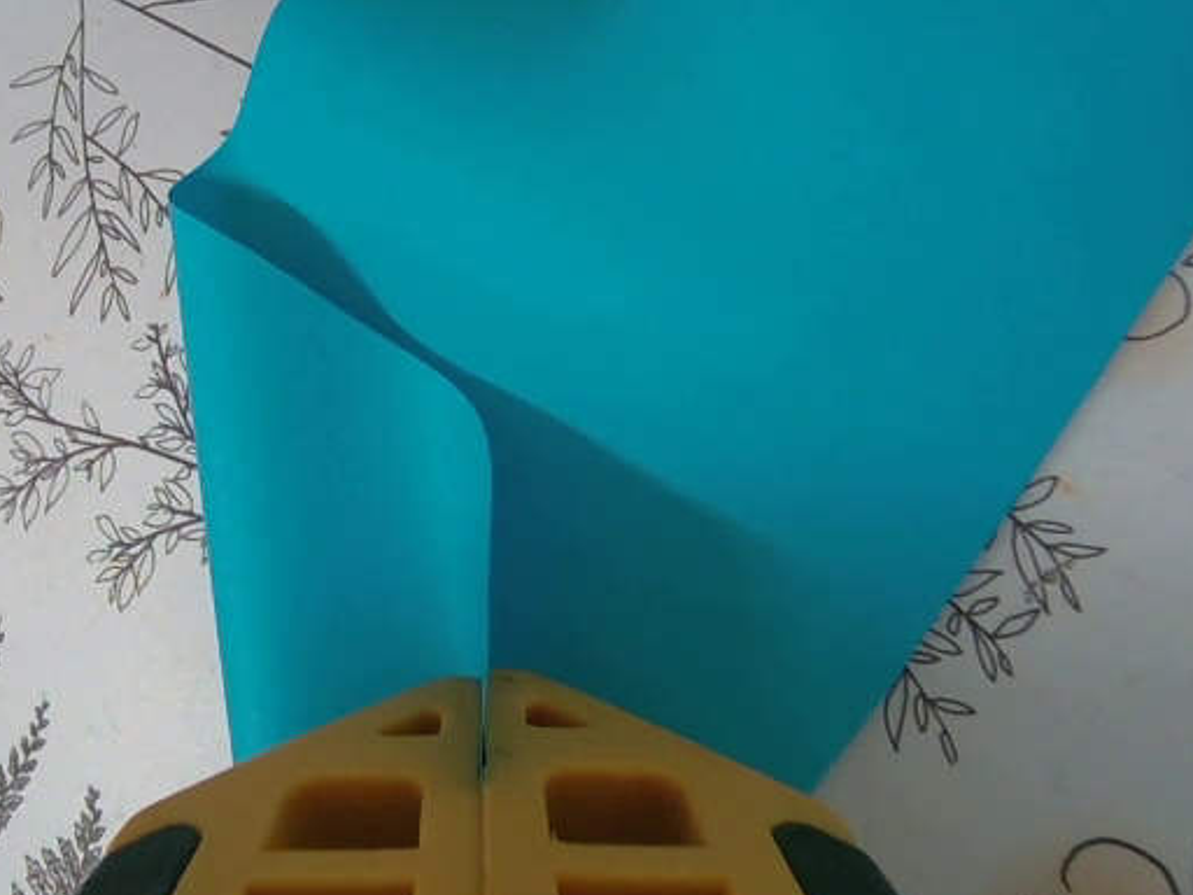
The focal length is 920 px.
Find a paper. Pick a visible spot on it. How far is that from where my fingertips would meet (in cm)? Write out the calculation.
Where the fingertips would meet: pixel (483, 722), depth ~ 9.4 cm
Paper: pixel (802, 227), depth ~ 9.2 cm
Ahead = object depth - fingertip depth = 9.2 - 9.4 = -0.2 cm
Right of the fingertips ~ 3.2 cm
Down from the fingertips ~ -5.0 cm
Distance = sqrt(ahead**2 + right**2 + down**2) = sqrt((-0.2)**2 + 3.2**2 + (-5.0)**2) = 5.9 cm
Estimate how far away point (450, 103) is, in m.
0.106
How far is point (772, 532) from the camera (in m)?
0.089
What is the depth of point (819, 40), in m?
0.094
